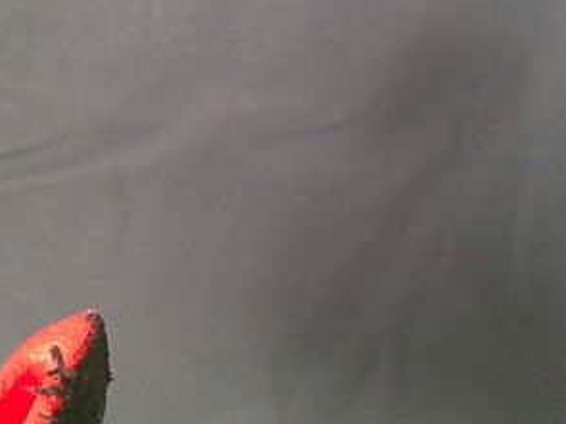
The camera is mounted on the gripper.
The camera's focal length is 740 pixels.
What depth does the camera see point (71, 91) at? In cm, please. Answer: 19 centimetres
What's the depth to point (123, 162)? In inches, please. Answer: 8 inches
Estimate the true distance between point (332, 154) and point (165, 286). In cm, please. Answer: 6 centimetres
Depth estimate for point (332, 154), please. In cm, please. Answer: 20 centimetres
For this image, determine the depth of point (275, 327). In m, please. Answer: 0.22 metres
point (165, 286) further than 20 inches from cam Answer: no
